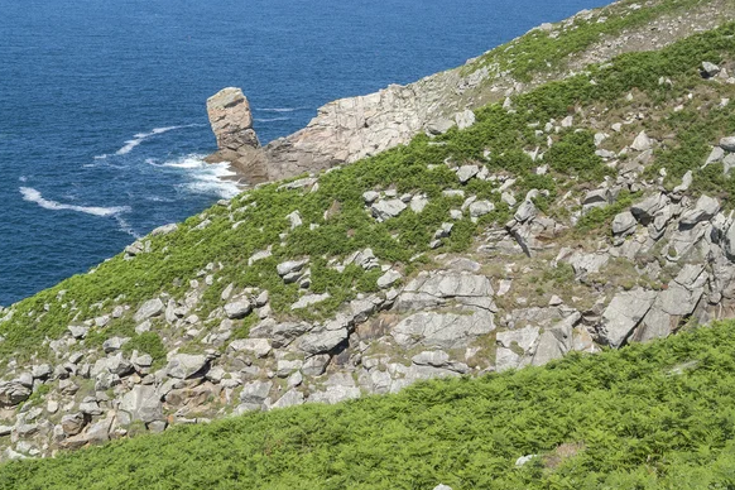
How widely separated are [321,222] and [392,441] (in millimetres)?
14685

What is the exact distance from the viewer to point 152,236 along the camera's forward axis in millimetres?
38825

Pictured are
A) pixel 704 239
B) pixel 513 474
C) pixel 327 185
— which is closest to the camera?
pixel 513 474

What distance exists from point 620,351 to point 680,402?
4.54 m

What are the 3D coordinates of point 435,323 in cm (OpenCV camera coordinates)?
(250, 292, 2625)

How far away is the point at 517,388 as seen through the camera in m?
20.6

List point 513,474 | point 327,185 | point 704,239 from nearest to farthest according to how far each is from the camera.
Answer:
point 513,474 < point 704,239 < point 327,185

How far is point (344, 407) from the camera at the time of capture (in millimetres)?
22375

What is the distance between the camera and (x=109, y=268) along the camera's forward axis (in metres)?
37.1

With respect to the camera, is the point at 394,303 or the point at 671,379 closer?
the point at 671,379

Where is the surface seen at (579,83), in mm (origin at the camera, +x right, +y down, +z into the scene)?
(10040, -7642, 33711)

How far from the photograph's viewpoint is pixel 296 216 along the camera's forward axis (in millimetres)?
32861

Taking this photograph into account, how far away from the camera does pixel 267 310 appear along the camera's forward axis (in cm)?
2902

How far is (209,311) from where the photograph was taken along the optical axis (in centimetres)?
3014

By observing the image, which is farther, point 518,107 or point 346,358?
point 518,107

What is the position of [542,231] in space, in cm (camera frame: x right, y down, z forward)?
(706, -54, 2866)

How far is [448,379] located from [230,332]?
1000cm

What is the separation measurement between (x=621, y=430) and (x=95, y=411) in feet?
64.3

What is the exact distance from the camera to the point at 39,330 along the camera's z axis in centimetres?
3304

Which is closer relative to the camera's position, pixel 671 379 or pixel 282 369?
pixel 671 379

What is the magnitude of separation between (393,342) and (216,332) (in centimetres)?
749

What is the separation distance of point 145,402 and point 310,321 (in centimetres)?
686

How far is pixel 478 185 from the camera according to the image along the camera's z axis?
31.1 metres
